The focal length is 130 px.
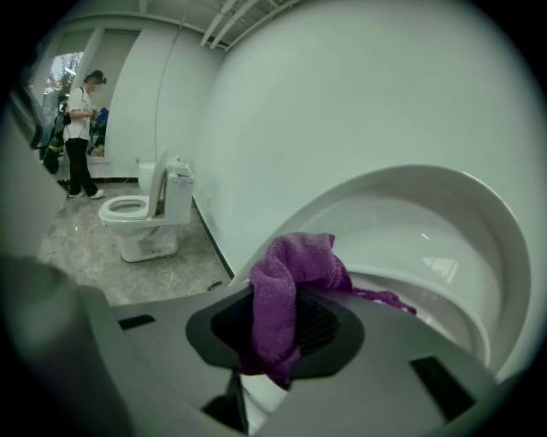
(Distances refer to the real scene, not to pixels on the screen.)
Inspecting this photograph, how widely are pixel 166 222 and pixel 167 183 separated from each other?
272 millimetres

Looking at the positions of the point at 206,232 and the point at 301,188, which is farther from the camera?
the point at 206,232

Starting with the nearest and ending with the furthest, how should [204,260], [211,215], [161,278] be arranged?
1. [161,278]
2. [204,260]
3. [211,215]

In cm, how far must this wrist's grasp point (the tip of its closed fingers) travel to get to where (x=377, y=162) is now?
45.2

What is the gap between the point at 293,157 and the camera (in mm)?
545

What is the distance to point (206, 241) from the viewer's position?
1273 mm

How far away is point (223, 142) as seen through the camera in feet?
3.416

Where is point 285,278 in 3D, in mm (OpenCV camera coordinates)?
(7, 47, 93)

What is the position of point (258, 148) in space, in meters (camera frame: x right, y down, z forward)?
(-0.101, -0.412, 0.706)

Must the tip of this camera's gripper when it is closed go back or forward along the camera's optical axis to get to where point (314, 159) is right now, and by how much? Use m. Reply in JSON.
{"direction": "forward", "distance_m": 0.369}

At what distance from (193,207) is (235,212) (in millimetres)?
1223

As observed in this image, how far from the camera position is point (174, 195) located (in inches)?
27.43

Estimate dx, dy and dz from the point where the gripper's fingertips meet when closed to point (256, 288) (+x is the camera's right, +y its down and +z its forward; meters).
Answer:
(-0.007, 0.000, -0.018)

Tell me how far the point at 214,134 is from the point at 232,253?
4.245 feet

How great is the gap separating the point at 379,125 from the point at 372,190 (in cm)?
42.1

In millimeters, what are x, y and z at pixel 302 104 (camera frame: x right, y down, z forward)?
(125, -534, 487)

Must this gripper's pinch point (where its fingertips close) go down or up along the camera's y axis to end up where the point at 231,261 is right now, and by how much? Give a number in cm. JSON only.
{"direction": "down", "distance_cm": 30.4}

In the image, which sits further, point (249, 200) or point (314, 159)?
point (249, 200)

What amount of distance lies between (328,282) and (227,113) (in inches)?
58.79

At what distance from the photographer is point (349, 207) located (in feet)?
0.413

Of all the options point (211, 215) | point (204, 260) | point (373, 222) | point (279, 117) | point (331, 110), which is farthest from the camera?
point (211, 215)

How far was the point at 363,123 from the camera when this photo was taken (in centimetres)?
33.3

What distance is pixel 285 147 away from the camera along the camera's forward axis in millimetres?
570

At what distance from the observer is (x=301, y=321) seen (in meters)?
0.081

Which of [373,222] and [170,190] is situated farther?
[170,190]

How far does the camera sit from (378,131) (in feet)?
1.003

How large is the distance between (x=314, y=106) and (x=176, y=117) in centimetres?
249.7
